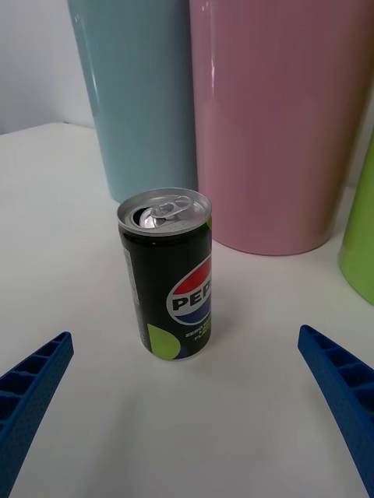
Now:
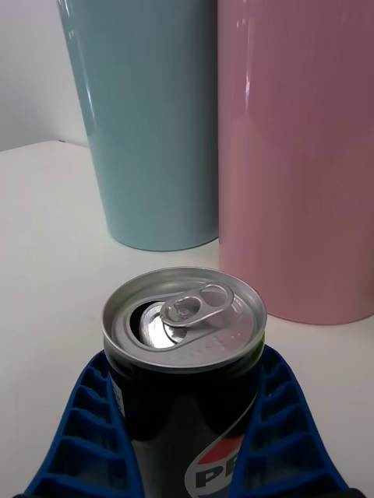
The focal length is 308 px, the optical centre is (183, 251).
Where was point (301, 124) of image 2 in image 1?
[249, 99]
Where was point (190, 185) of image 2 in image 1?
[177, 154]
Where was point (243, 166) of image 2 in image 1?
[212, 133]
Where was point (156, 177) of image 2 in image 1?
[149, 146]
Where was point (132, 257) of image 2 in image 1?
hidden
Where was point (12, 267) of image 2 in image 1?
[32, 224]
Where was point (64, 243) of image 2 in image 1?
[73, 206]
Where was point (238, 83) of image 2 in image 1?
[206, 69]
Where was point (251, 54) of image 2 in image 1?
[213, 47]
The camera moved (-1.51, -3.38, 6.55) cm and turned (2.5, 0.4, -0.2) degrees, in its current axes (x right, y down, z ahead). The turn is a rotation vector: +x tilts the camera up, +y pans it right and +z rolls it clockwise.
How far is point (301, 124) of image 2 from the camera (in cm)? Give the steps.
Match in image 1: (249, 99)
Lens distortion: small
Corrected for the turn = (249, 99) rotated by (-2.5, -0.4, 0.2) degrees = (246, 116)
Disparity in x = 246 - 301 = -55 px
Pixels from centre = 246 - 183 = 63 px
Depth = (focal length * move right - pixels from centre * move ahead) / disparity = (308 * (-1.51) - 63 * 6.55) / (-55) = (-465.08 - 412.65) / (-55) = -877.73 / (-55) = 16.0 cm
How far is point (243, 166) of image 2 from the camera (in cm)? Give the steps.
Match in image 1: (212, 133)
Lens distortion: small
Corrected for the turn = (212, 133) rotated by (-2.5, -0.4, 0.2) degrees = (210, 148)
Disparity in x = 210 - 243 = -33 px
Pixels from centre = 210 - 183 = 27 px
Depth = (focal length * move right - pixels from centre * move ahead) / disparity = (308 * (-1.51) - 27 * 6.55) / (-33) = (-465.08 - 176.85) / (-33) = -641.93 / (-33) = 19.5 cm
